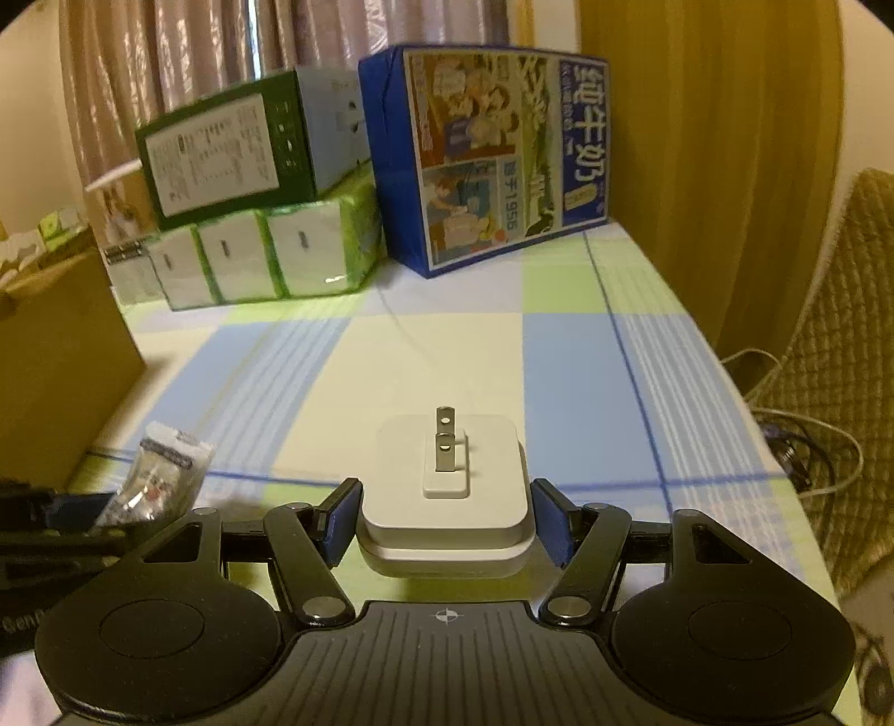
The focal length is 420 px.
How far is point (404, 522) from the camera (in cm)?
11.3
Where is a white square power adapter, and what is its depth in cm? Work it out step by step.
Pixel: (445, 507)
Endpoints: (446, 407), (446, 576)
Apparent span = 576 − 407 = 169 px
Physical span ≈ 5.2 cm
Distance from the camera = focal length × physical span ÷ apparent span = 420 × 5.2 ÷ 169 = 12.9 cm
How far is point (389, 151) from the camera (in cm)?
35.0
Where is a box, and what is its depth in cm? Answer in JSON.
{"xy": [489, 144], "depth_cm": 35.5}
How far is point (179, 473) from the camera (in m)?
0.159
